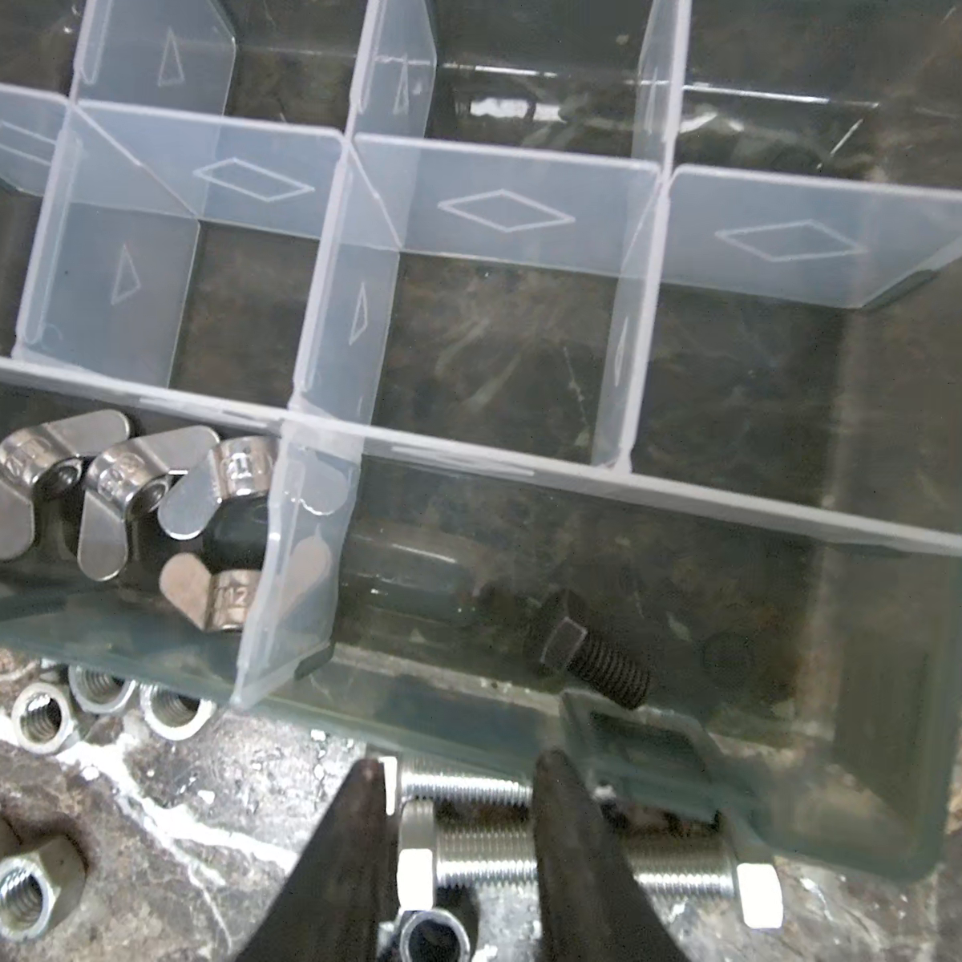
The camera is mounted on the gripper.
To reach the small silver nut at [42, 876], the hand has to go left.
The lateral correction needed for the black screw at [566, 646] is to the right.
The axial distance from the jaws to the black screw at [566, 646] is 47 mm.
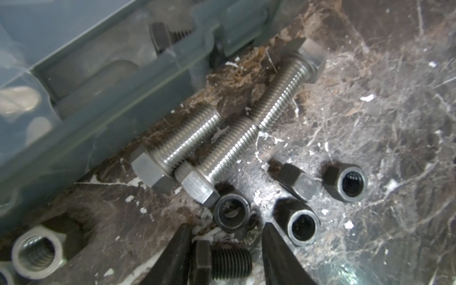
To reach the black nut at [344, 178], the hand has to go right.
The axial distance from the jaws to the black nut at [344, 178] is 21 mm.
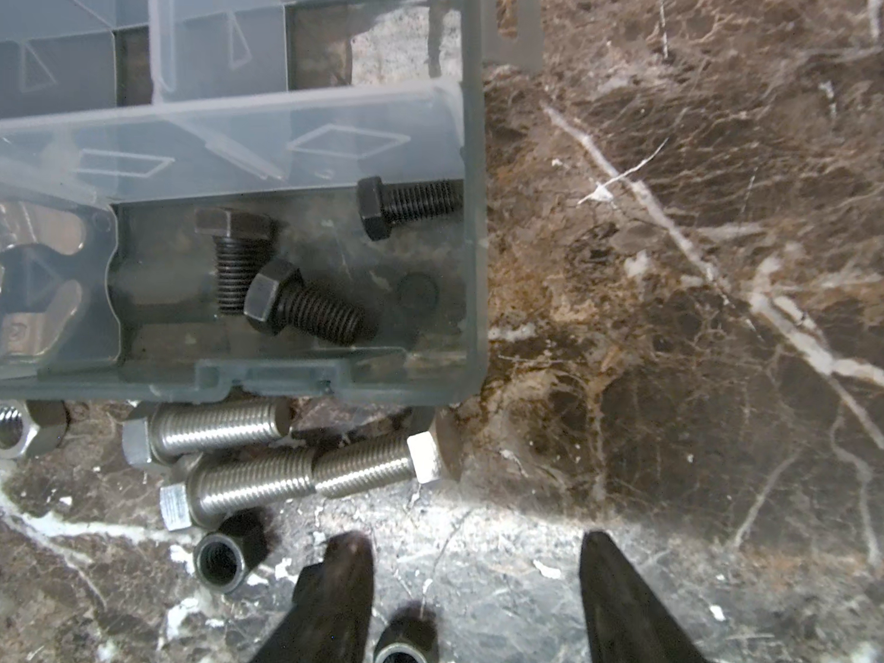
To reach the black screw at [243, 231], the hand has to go left.
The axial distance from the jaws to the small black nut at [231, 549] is 41 mm.
